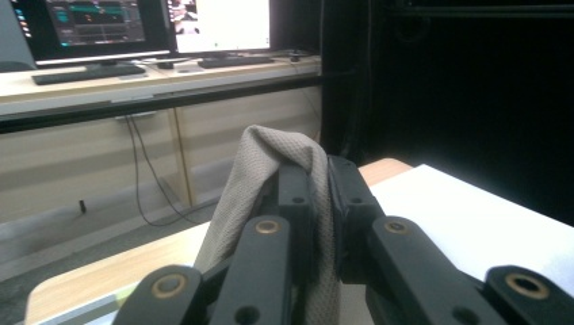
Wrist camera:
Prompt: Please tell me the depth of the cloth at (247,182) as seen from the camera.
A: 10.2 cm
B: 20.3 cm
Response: A: 10.2 cm

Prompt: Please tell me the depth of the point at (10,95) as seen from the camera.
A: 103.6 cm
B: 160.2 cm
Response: A: 103.6 cm

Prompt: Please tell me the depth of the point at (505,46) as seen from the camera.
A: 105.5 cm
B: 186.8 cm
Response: A: 105.5 cm

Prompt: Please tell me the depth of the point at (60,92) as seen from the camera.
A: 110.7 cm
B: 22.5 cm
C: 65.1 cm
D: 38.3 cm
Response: A: 110.7 cm

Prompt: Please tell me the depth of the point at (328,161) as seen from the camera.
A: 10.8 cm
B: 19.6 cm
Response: A: 10.8 cm

